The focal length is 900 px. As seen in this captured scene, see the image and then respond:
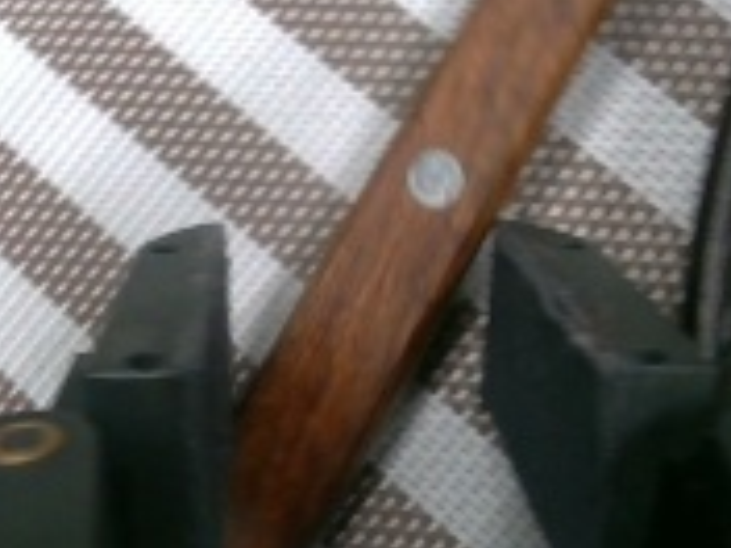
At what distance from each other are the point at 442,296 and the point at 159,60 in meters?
0.048

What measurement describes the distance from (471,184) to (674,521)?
0.041 meters

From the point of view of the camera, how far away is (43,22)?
11.6 cm

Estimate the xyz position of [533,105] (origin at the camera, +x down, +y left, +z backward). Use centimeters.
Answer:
(-1.8, -1.8, -10.1)

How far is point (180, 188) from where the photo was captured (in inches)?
4.41

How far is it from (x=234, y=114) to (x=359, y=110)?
15 mm

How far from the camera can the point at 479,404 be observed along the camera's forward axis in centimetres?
11.0

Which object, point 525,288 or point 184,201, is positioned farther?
point 184,201

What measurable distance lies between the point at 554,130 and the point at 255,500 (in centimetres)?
5.9

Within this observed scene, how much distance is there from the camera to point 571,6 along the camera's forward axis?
11.0 centimetres

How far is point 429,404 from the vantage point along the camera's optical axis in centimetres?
11.0

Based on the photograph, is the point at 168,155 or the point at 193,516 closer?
the point at 193,516

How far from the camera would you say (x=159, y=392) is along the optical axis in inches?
2.82

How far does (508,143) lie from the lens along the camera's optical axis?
100mm

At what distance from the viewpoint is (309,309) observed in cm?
9.9

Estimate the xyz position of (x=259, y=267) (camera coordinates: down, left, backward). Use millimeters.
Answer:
(-1, 13, -110)

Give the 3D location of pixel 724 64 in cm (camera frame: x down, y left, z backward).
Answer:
(-2.6, -4.4, -11.7)

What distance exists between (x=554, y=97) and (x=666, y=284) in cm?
2.8

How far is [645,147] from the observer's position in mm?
116

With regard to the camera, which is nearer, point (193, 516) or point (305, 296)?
point (193, 516)

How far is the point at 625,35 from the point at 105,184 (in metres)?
0.068
